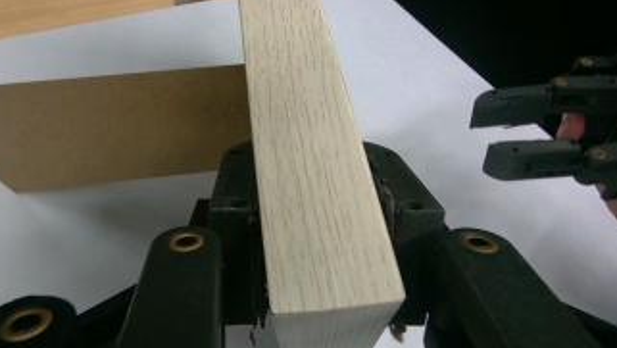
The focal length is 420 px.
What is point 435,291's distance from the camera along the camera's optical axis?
0.258ft

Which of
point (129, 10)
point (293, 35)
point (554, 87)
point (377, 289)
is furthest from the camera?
point (129, 10)

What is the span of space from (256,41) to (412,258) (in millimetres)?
59

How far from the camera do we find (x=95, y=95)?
21.9cm

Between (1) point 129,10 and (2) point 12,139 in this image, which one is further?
(1) point 129,10

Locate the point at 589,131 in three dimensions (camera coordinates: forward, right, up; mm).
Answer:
(264, 167, 26)

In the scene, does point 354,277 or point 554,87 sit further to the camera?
point 554,87

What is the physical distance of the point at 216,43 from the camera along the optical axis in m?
0.37

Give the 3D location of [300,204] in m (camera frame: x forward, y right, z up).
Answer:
(0.074, -0.002, -0.005)

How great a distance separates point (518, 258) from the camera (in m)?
0.07

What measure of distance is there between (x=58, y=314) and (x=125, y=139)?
192mm

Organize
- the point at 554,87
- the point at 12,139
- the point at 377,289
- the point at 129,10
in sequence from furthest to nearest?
the point at 129,10 → the point at 554,87 → the point at 12,139 → the point at 377,289

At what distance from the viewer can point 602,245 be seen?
42.6 centimetres

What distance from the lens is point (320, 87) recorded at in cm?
9.0

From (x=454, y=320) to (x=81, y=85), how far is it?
8.67 inches

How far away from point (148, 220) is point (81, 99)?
3.18 inches

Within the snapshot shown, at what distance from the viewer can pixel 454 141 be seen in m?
0.43

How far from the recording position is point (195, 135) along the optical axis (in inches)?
9.50

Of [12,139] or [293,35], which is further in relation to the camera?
[12,139]

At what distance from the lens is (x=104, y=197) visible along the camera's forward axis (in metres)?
0.24

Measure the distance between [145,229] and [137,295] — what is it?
0.20 meters

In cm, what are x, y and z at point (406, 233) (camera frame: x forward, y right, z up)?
(8.0, 1.8, -1.1)

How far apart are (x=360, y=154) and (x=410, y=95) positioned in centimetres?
38.1
